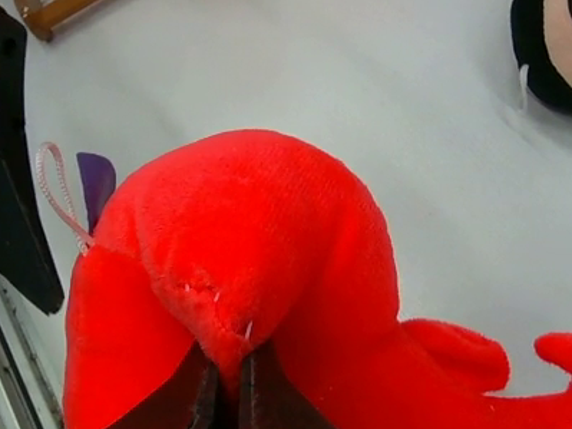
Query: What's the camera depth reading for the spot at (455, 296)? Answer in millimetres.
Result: Roughly 361 millimeters from the viewpoint.
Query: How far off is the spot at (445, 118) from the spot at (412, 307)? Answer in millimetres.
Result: 141 millimeters or so.
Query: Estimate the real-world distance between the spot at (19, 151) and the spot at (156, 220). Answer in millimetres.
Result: I'd say 135 millimeters.
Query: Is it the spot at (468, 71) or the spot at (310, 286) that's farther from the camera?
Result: The spot at (468, 71) lies farther out.
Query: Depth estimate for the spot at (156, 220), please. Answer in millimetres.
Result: I'd say 135 millimeters.
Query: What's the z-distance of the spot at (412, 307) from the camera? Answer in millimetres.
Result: Close to 364 millimeters.
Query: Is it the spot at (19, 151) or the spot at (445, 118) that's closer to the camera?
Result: The spot at (19, 151) sits closer.
